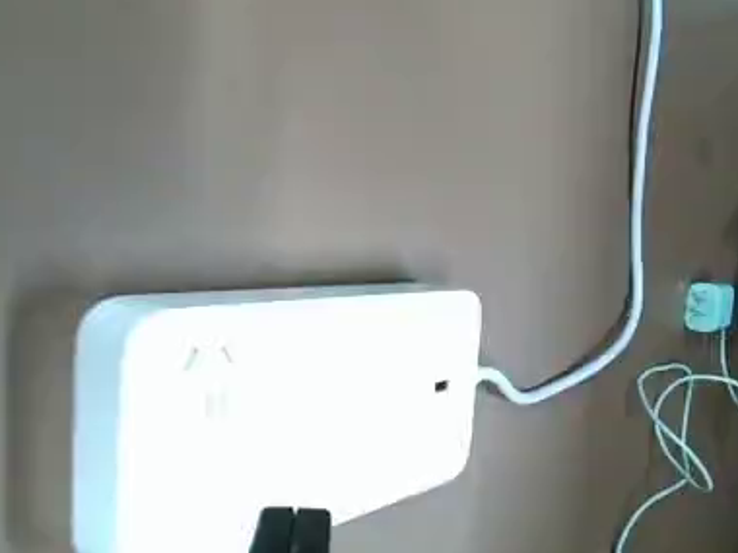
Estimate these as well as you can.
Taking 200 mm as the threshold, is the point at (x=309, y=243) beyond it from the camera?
Yes.
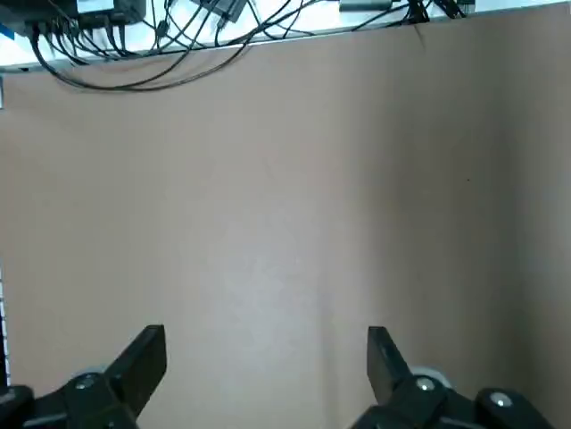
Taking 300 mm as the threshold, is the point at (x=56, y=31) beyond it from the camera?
Yes.
